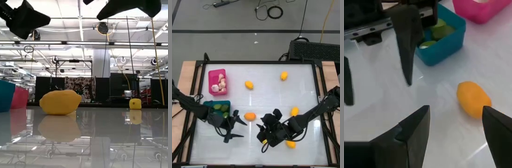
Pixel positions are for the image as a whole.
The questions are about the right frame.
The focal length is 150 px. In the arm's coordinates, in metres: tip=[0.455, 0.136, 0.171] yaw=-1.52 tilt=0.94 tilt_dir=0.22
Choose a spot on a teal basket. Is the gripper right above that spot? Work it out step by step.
Teal basket: at (449, 39)
Spot straight below the gripper: (472, 149)
Gap right in the image ≈ -0.024 m
Gap up in the image ≈ 0.213 m
Image right, in the arm's axes = (cos(yaw), sin(yaw)) = (cos(-1.52), sin(-1.52)) = (0.051, -0.999)
Image up, in the arm's axes = (-sin(yaw), cos(yaw)) = (0.999, 0.051)
Move = gap right × image right + gap up × image up = -0.024 × (0.051, -0.999) + 0.213 × (0.999, 0.051) = (0.212, 0.035) m
New position = tip + move = (0.455, 0.136) + (0.212, 0.035) = (0.667, 0.171) m
Length of the move = √(0.212² + 0.035²) = 0.215 m
Lined up (within 0.02 m)? 0.215 ≥ 0.02, so no
